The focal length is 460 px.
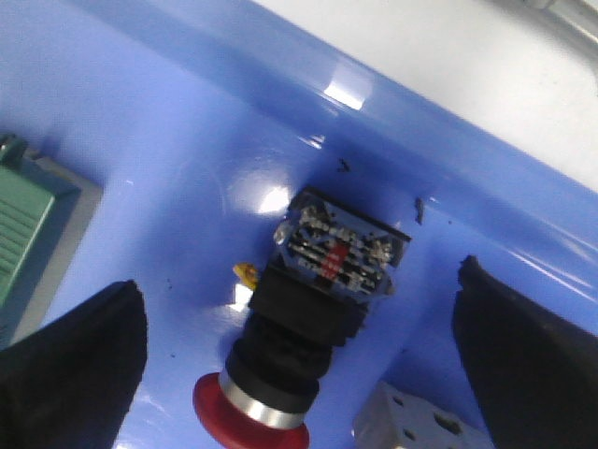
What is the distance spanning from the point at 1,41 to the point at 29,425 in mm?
143

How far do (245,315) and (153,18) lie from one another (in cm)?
10.1

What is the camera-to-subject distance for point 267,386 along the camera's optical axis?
0.424ft

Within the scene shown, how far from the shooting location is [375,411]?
5.95 inches

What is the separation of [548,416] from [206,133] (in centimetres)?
12.5

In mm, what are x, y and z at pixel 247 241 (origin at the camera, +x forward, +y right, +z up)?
(161, -19, -13)

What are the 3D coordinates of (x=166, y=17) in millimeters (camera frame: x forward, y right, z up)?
(132, -38, 53)

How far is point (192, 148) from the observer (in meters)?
0.159

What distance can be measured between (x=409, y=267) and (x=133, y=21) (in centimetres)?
12.1

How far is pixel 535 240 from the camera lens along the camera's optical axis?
14.4 cm

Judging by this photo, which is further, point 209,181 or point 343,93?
point 209,181

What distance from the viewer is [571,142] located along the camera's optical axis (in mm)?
155

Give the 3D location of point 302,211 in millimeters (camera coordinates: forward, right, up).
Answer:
(130, 1, -2)

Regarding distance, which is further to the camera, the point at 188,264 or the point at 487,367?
the point at 188,264

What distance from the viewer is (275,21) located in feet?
0.415

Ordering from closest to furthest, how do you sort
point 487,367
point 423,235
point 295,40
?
1. point 487,367
2. point 295,40
3. point 423,235

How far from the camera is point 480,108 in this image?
15.5cm

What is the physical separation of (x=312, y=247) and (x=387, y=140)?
0.124 ft

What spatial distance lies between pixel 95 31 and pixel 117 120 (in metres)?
0.030

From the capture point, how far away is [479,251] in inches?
6.18

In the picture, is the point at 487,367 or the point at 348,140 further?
the point at 348,140

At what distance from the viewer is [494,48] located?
0.504ft

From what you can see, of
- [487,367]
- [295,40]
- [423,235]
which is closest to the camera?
[487,367]
